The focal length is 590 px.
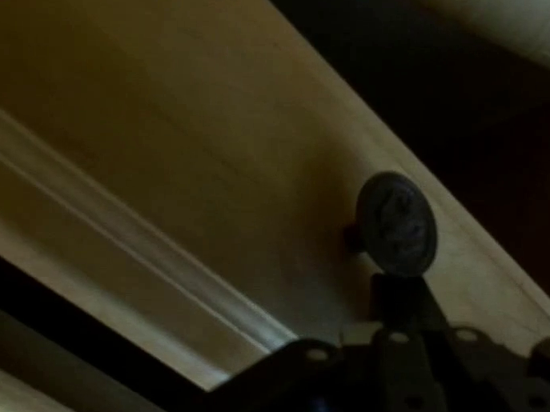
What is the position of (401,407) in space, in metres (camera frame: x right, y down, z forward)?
(0.021, 0.033, 0.093)

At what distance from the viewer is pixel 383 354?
11.7 centimetres

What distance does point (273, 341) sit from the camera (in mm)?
161

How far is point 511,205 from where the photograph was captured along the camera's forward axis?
73.8 cm

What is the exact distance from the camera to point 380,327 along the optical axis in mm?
136

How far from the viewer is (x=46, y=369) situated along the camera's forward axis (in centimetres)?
17.5

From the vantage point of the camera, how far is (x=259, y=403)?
0.333 ft

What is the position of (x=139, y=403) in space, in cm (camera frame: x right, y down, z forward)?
(-4.4, 6.5, 19.2)

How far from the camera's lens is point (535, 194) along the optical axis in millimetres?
717

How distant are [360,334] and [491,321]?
9.8 centimetres

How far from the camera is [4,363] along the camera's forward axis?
0.165 m

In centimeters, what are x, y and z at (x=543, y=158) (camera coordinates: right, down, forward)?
(34.5, -6.2, 74.9)

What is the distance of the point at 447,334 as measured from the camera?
0.125m
